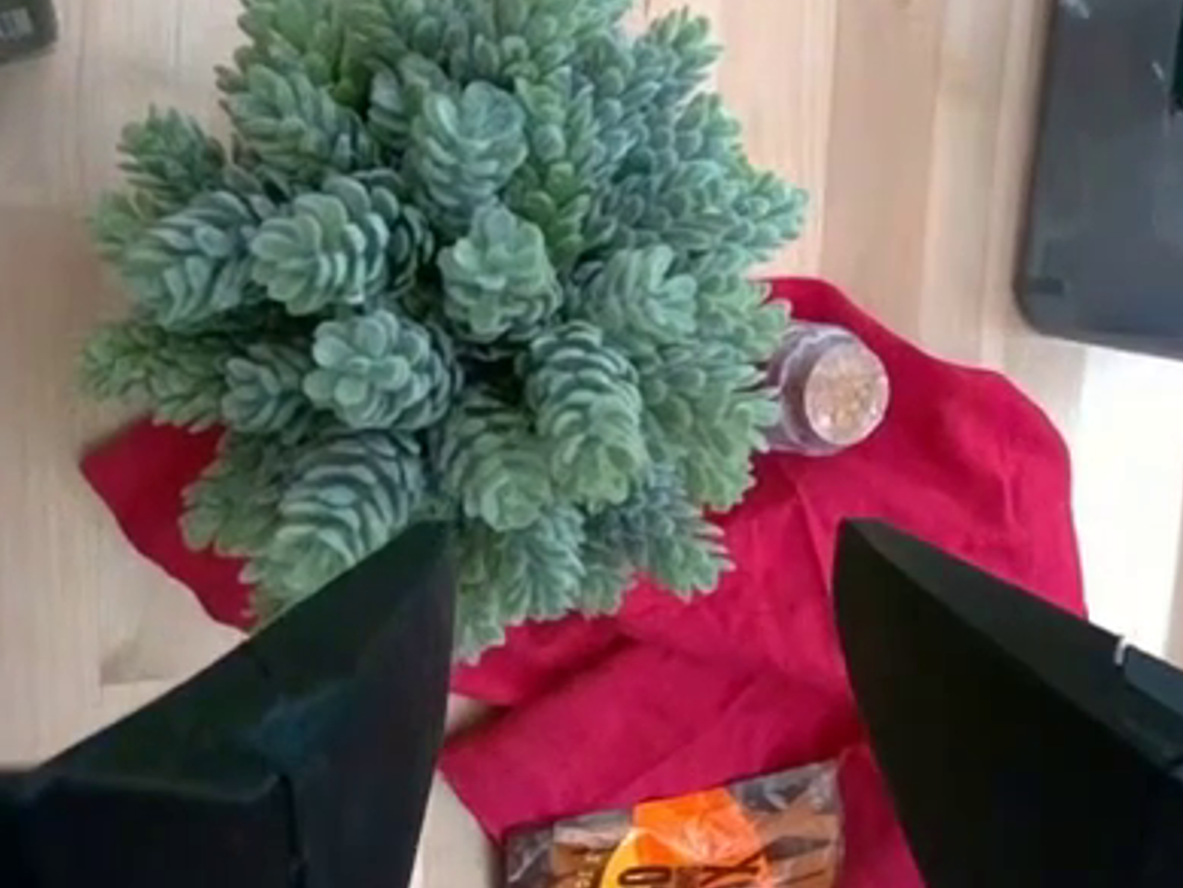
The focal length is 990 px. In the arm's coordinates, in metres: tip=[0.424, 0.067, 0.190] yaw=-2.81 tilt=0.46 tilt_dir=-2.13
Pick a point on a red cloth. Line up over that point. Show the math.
Red cloth: at (679, 697)
Where the gripper would land: (487, 484)
Gap right in the picture ≈ 0.104 m
Gap up in the picture ≈ -0.096 m
Picture right, in the arm's axes = (cos(yaw), sin(yaw)) = (cos(-2.81), sin(-2.81)) = (-0.946, -0.326)
Picture up, in the arm's axes = (-sin(yaw), cos(yaw)) = (0.326, -0.946)
Move = gap right × picture right + gap up × picture up = 0.104 × (-0.946, -0.326) + (-0.096) × (0.326, -0.946) = (-0.130, 0.057) m
Goal = tip + move = (0.424, 0.067) + (-0.130, 0.057) = (0.294, 0.124) m
Distance to move = √((-0.130)² + 0.057²) = 0.142 m
Lined up already (within 0.02 m)? 0.142 ≥ 0.02, so no
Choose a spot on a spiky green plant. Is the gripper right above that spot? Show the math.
Spiky green plant: at (454, 308)
Where the gripper would land: (487, 484)
Gap right in the picture ≈ -0.004 m
Gap up in the picture ≈ 0.029 m
Picture right, in the arm's axes = (cos(yaw), sin(yaw)) = (cos(-2.81), sin(-2.81)) = (-0.946, -0.326)
Picture up, in the arm's axes = (-sin(yaw), cos(yaw)) = (0.326, -0.946)
Move = gap right × picture right + gap up × picture up = -0.004 × (-0.946, -0.326) + 0.029 × (0.326, -0.946) = (0.013, -0.026) m
Goal = tip + move = (0.424, 0.067) + (0.013, -0.026) = (0.437, 0.041) m
Distance to move = √(0.013² + (-0.026)²) = 0.029 m
Lined up (within 0.02 m)? 0.029 ≥ 0.02, so no
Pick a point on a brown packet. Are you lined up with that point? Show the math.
Brown packet: at (707, 865)
Where the gripper would land: (487, 484)
Gap right in the picture ≈ 0.118 m
Gap up in the picture ≈ -0.159 m
Picture right, in the arm's axes = (cos(yaw), sin(yaw)) = (cos(-2.81), sin(-2.81)) = (-0.946, -0.326)
Picture up, in the arm's axes = (-sin(yaw), cos(yaw)) = (0.326, -0.946)
Move = gap right × picture right + gap up × picture up = 0.118 × (-0.946, -0.326) + (-0.159) × (0.326, -0.946) = (-0.163, 0.112) m
Goal = tip + move = (0.424, 0.067) + (-0.163, 0.112) = (0.261, 0.179) m
Distance to move = √((-0.163)² + 0.112²) = 0.198 m
Lined up (within 0.02 m)? 0.198 ≥ 0.02, so no
